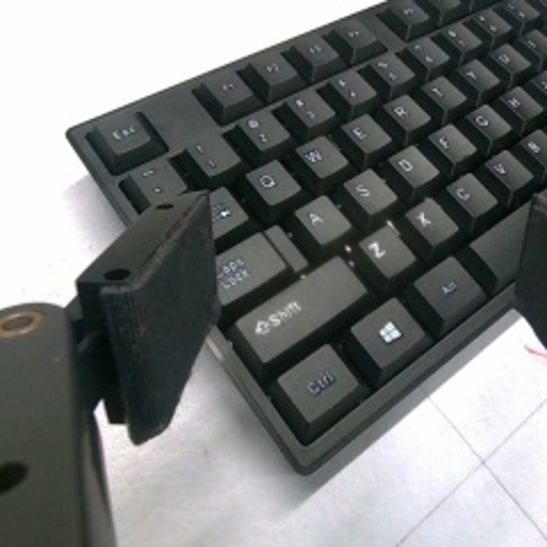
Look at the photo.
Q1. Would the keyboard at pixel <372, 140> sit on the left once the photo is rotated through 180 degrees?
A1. yes

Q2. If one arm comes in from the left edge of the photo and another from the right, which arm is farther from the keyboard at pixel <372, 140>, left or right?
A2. left

